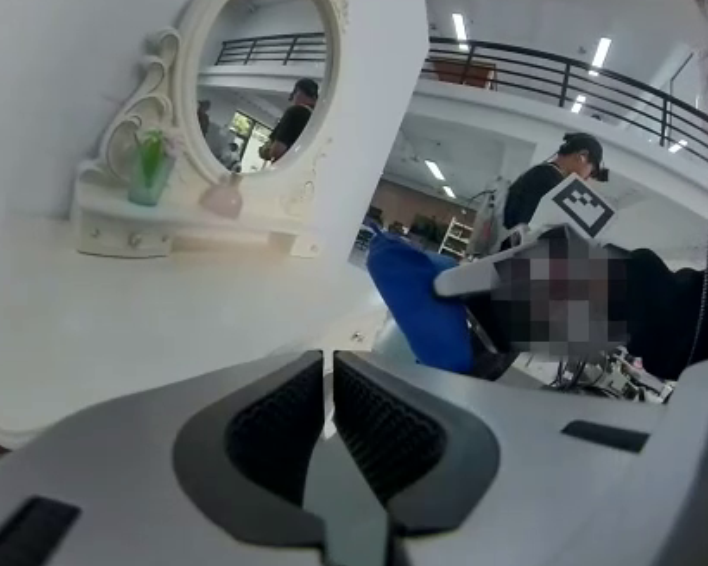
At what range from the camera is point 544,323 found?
213mm

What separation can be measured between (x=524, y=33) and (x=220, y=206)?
565.4cm

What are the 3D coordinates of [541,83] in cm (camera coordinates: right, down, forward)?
(261.2, -249.8, 243.3)

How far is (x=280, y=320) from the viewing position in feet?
1.506

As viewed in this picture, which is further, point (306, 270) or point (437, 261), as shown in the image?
point (306, 270)

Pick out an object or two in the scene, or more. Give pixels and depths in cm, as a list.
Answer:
- cloth [420,308]: 23.8 cm

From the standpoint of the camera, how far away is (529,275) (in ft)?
0.682

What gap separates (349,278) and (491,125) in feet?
9.753

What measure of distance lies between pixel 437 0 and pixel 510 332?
222.64 inches

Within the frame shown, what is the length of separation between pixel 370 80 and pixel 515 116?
2.653 metres

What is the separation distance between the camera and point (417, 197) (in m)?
5.322

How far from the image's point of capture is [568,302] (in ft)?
0.637

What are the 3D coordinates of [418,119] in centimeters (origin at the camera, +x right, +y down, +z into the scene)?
(97.5, -229.3, 320.7)

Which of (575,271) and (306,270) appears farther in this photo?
(306,270)

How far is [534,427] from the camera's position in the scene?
59 mm

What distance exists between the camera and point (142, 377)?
22.6cm

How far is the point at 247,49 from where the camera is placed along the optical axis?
434 mm

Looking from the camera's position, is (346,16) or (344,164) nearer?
(346,16)
